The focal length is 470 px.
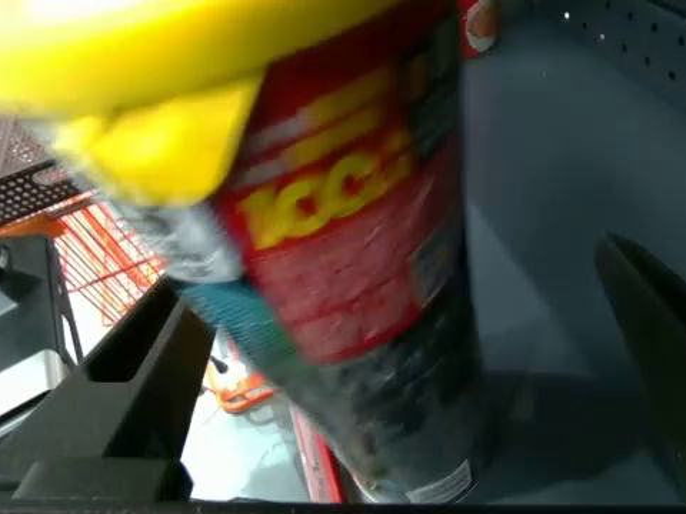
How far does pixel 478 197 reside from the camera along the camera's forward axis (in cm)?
31.3

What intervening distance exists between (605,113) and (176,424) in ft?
1.179

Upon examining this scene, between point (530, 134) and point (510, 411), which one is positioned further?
point (530, 134)

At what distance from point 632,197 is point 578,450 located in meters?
0.163

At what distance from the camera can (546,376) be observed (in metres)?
0.228

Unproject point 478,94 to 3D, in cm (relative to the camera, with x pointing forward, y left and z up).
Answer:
(38.8, -11.5, 13.8)

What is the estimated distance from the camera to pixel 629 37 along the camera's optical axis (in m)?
0.333

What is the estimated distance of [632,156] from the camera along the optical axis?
29.8cm

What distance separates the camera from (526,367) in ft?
0.760

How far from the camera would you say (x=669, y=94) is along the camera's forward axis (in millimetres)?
314

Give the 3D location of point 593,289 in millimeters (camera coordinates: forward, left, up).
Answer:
(244, -137, -18)

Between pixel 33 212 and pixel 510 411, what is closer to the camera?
pixel 510 411

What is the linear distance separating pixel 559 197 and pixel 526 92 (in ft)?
0.419

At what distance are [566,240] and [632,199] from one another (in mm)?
53

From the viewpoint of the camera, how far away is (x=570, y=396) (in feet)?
0.717

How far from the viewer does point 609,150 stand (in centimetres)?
30.6
